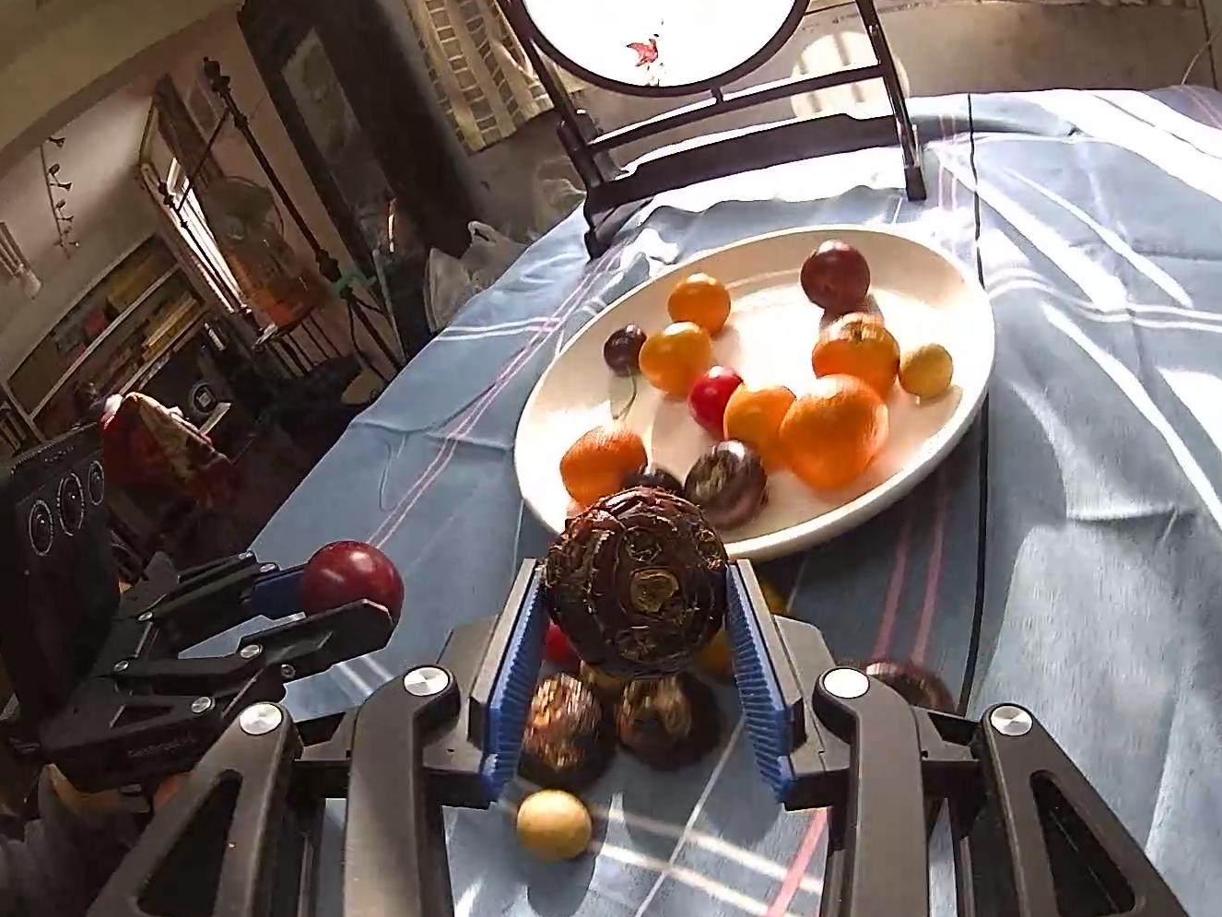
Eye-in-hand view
### Taking x to grow rightward, would the offset dx = x_centre - x_object for the white plate at column 923, row 293 be negative or positive?
negative

### Does moving the white plate at column 923, row 293 to the image centre require decreasing its x-coordinate?
yes

